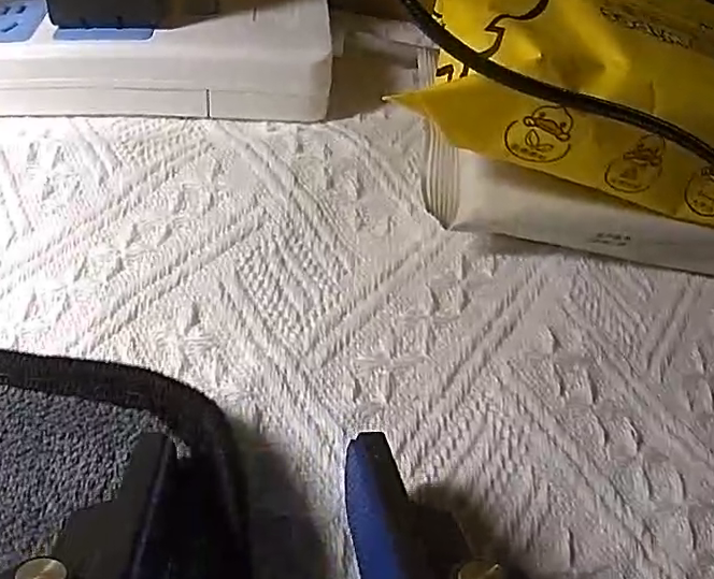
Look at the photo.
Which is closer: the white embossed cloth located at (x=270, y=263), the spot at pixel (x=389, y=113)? the white embossed cloth located at (x=270, y=263)
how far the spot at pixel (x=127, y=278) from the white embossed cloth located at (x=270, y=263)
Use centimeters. Somewhere around 3.7 centimeters.
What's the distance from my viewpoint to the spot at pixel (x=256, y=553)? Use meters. Maybe 0.123 meters.
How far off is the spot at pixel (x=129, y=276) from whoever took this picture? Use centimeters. Close to 16.2 centimeters.
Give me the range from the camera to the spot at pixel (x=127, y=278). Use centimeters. That's 16.2 centimeters.
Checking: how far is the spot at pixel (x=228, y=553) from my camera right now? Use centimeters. The spot at pixel (x=228, y=553) sits about 11.9 centimeters away.
